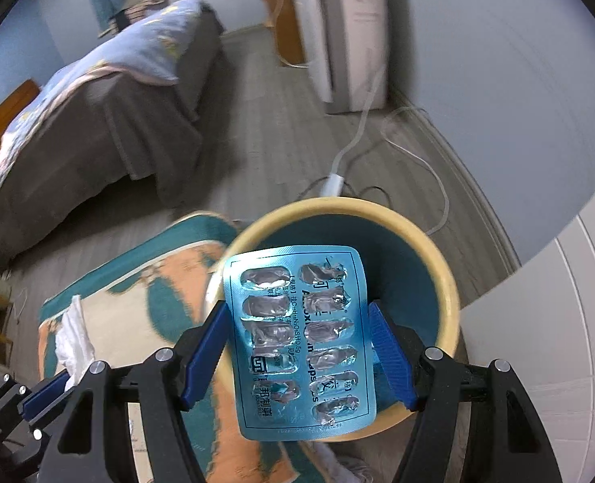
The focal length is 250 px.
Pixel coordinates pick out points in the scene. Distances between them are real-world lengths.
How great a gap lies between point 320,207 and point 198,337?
229 millimetres

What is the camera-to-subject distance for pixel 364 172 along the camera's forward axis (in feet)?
2.149

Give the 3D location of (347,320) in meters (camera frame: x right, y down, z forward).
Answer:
(0.023, 0.036, 0.107)

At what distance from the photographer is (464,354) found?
381 millimetres

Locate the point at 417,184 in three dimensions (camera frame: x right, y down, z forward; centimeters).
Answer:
(32.6, -15.6, 60.6)

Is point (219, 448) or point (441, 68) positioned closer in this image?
point (219, 448)

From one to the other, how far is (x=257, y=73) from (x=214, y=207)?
3.272ft

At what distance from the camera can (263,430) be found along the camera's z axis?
9.1cm

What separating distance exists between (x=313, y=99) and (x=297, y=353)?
1.023 metres

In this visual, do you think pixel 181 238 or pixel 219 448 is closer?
pixel 219 448

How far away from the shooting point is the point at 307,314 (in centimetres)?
10.6

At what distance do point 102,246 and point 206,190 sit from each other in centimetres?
46.1

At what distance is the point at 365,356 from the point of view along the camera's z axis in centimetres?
10.4

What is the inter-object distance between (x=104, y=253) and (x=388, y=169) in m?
0.968

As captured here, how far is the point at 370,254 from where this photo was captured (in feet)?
1.066

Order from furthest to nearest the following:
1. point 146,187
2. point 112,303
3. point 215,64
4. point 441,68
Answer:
point 215,64
point 146,187
point 441,68
point 112,303

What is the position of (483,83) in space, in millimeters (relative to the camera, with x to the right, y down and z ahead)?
(395, -340, 334)

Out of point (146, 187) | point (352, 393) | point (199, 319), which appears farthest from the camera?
point (146, 187)

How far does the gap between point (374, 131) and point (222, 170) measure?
0.514m

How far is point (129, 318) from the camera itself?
0.288 meters

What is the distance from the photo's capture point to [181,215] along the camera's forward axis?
2.264ft

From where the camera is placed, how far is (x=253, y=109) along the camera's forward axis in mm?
930
